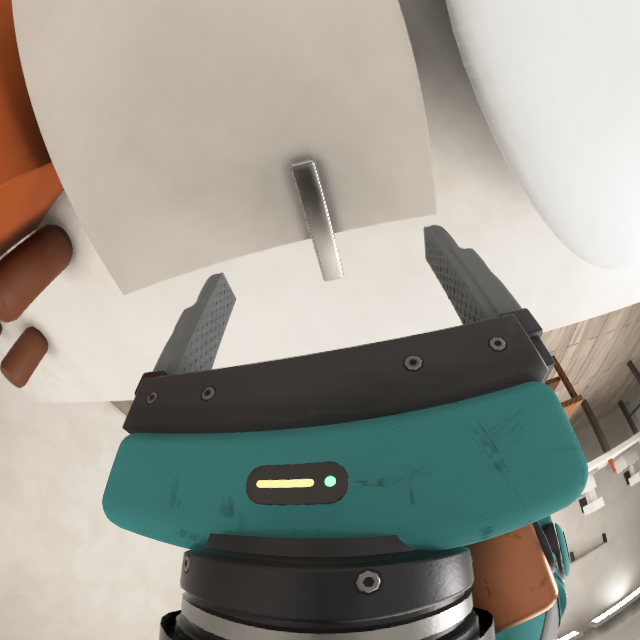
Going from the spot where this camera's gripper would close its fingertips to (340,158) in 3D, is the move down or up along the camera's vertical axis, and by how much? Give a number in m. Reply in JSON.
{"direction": "up", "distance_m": 0.071}

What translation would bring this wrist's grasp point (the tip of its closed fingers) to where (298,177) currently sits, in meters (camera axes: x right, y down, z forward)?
(-0.015, -0.057, 0.011)

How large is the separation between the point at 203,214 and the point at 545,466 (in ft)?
0.709

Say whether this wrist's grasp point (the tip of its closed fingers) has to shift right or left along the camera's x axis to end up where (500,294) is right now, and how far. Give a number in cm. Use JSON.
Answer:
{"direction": "right", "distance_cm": 6.0}

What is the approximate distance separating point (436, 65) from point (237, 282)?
35.1cm

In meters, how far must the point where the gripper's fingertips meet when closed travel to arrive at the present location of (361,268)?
0.208

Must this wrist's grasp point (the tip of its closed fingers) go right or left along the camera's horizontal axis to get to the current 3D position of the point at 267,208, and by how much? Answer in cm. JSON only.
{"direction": "left", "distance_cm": 3.7}

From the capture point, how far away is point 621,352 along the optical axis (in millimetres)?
1824

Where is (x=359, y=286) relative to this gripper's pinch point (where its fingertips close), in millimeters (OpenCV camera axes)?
(50, -13, 217)

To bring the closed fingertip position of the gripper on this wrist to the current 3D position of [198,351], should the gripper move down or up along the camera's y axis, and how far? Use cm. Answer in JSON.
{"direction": "down", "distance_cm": 4.4}

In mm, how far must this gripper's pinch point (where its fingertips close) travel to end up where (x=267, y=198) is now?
68

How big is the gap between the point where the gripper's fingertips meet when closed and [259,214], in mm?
69

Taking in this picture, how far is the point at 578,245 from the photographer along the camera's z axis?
0.166 metres

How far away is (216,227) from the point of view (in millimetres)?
189

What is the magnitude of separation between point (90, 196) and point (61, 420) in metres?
2.624

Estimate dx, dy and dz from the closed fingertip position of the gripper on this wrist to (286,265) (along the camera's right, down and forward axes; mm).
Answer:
(-43, -37, 196)

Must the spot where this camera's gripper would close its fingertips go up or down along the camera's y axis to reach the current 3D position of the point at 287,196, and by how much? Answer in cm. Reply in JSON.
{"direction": "up", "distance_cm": 5.1}

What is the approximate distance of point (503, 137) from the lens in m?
0.127

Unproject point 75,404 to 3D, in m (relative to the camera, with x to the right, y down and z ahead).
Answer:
(-2.162, 0.747, 1.784)

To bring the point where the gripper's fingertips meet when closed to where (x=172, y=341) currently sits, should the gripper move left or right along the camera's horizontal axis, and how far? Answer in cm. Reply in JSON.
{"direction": "left", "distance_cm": 6.6}
